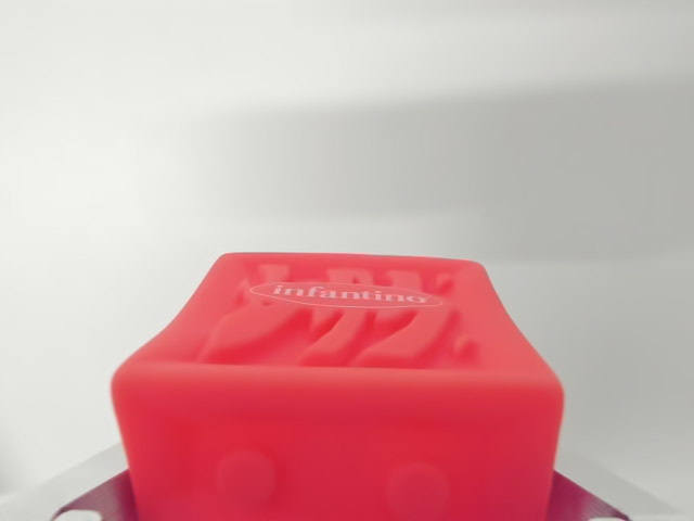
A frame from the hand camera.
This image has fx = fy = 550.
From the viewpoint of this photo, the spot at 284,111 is 21.8 cm away.
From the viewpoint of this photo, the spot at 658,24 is 20.9 cm away.
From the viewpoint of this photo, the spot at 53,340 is 24.6 cm away.
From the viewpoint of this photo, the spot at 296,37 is 21.0 cm away.
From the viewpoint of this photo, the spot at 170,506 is 7.8 cm away.
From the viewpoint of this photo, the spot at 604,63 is 21.3 cm away.
